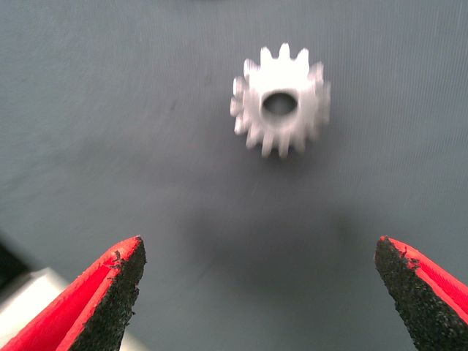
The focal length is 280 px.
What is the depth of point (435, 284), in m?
0.073
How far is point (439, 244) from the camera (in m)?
0.161
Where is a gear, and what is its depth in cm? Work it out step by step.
Position in the image: (280, 76)
Edge pixels: (280, 50), (280, 155)
Size in pixels = 155 - 50 = 105 px
Real size ≈ 4.7 cm
Distance = focal length · real size / size in pixels = 280 · 4.7 / 105 = 12.5 cm
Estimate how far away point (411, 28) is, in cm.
12.1
